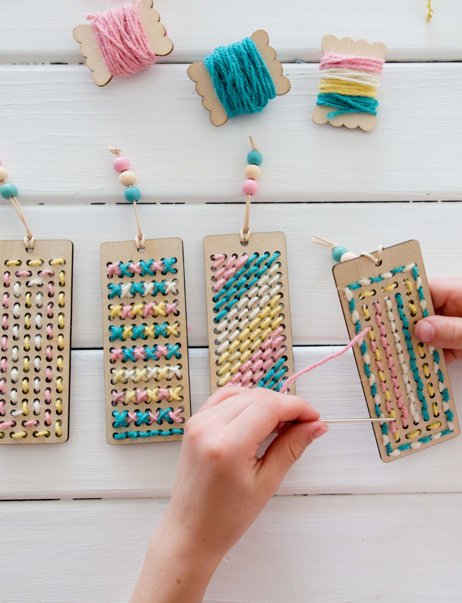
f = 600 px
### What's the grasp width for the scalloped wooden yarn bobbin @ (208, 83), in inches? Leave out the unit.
2.2

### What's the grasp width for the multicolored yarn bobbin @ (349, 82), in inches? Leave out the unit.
1.6

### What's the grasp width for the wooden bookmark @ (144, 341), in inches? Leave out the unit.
2.0

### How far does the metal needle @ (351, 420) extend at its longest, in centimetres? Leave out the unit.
6.6

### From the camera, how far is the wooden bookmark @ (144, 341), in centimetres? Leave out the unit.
38.0

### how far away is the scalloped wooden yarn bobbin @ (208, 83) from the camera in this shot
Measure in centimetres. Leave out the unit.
39.0

